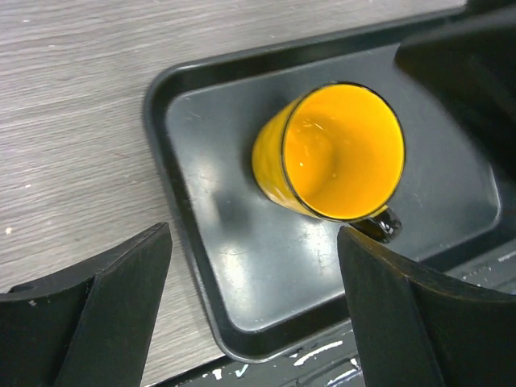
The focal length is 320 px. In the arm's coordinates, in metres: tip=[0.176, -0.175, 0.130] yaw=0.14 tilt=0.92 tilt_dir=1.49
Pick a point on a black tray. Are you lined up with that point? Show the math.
Black tray: at (262, 258)
Where the gripper would land if lowered straight down: (215, 216)
Gap right in the picture ≈ 0.040 m
Gap up in the picture ≈ -0.037 m
Picture right, in the arm's axes = (cos(yaw), sin(yaw)) = (cos(0.14), sin(0.14)) = (0.990, 0.140)
Picture up, in the arm's axes = (-sin(yaw), cos(yaw)) = (-0.140, 0.990)
Move = gap right * picture right + gap up * picture up = 0.040 * (0.990, 0.140) + (-0.037) * (-0.140, 0.990) = (0.045, -0.031) m
Target = tip + move = (0.176, -0.175) + (0.045, -0.031) = (0.221, -0.206) m
Length of the move = sqrt(0.045^2 + (-0.031)^2) = 0.055 m
Lined up (within 0.02 m)? 0.055 >= 0.02, so no
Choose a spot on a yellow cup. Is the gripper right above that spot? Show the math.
Yellow cup: at (328, 156)
Where the gripper would land if lowered straight down: (215, 216)
Gap right in the picture ≈ 0.099 m
Gap up in the picture ≈ 0.053 m
Picture right, in the arm's axes = (cos(yaw), sin(yaw)) = (cos(0.14), sin(0.14)) = (0.990, 0.140)
Picture up, in the arm's axes = (-sin(yaw), cos(yaw)) = (-0.140, 0.990)
Move = gap right * picture right + gap up * picture up = 0.099 * (0.990, 0.140) + 0.053 * (-0.140, 0.990) = (0.091, 0.066) m
Target = tip + move = (0.176, -0.175) + (0.091, 0.066) = (0.267, -0.109) m
Length of the move = sqrt(0.091^2 + 0.066^2) = 0.112 m
Lined up (within 0.02 m)? 0.112 >= 0.02, so no
